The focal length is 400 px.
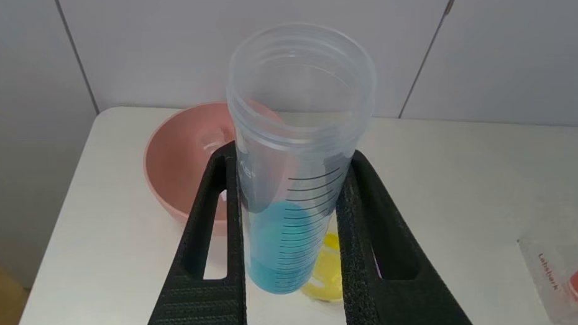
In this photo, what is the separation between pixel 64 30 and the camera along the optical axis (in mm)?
408

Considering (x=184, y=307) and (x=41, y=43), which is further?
(x=41, y=43)

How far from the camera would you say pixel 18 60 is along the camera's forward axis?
1.416ft

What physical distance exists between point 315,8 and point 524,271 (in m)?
0.342

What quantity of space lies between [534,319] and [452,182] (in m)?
0.161

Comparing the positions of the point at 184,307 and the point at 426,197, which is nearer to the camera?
the point at 184,307

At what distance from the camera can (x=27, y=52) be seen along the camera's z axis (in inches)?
16.68

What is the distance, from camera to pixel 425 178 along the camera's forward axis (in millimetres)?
490

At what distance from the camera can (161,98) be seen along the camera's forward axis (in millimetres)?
500

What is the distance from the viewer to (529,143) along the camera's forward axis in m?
0.537

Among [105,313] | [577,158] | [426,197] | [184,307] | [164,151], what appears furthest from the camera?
[577,158]

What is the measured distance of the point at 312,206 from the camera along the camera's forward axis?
11.1 cm

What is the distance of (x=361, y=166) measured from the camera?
0.113 meters

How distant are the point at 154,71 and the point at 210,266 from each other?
9.30 inches

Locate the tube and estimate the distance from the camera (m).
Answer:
(293, 222), 0.116 m

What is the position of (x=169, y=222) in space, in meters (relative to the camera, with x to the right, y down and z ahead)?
(-0.130, 0.065, 0.426)

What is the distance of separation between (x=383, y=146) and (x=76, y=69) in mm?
381

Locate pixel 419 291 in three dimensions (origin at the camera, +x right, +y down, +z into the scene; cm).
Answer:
(2.4, 2.4, 7.6)
